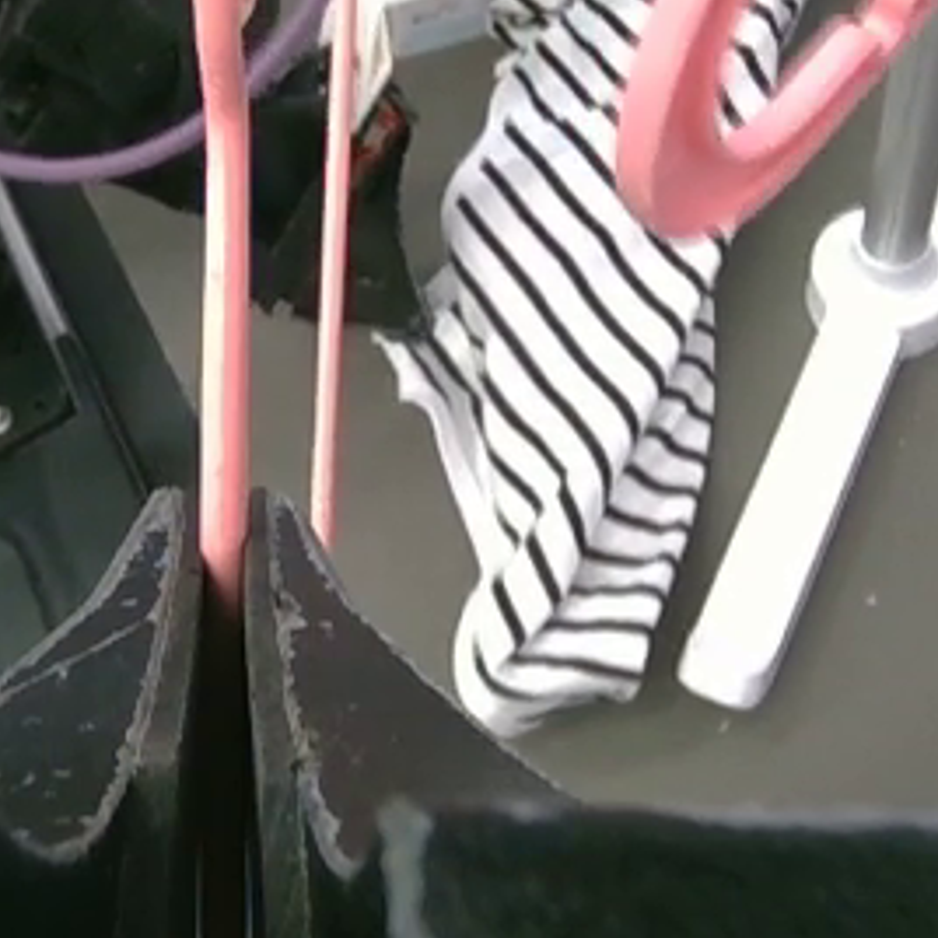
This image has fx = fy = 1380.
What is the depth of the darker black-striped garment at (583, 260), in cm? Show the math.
Real span ≈ 11.1 cm
Edges: (445, 252), (717, 269)
Span in the image = √((717 − 445)² + (269 − 252)²) = 273 px
Depth = focal length × real span ÷ span in the image = 1380 × 11.1 ÷ 273 = 56.1 cm
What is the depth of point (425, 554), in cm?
57.0
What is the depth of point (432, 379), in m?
0.591
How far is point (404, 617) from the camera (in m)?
0.556
